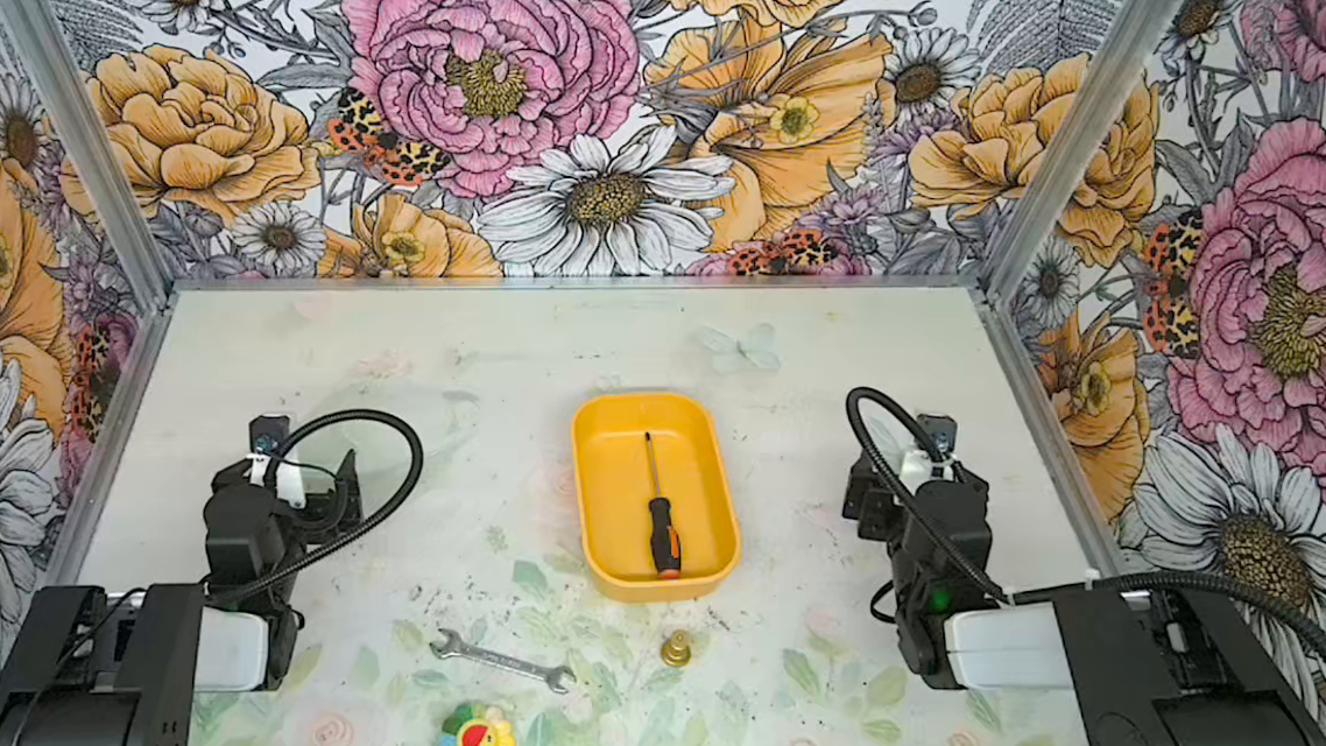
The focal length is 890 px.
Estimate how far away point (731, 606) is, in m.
0.937
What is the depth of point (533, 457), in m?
1.060
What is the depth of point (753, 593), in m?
0.948
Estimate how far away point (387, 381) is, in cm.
113.5
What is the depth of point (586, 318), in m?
1.217
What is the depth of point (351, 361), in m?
1.152
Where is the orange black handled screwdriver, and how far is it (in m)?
(667, 550), 0.947 m
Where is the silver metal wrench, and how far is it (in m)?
(453, 648), 0.903 m
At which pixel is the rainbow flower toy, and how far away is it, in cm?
(474, 734), 83.6 cm
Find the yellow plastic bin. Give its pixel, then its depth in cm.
(692, 458), 105.6 cm
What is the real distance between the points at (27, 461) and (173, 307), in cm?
32.3
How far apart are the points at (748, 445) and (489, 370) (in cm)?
33.8
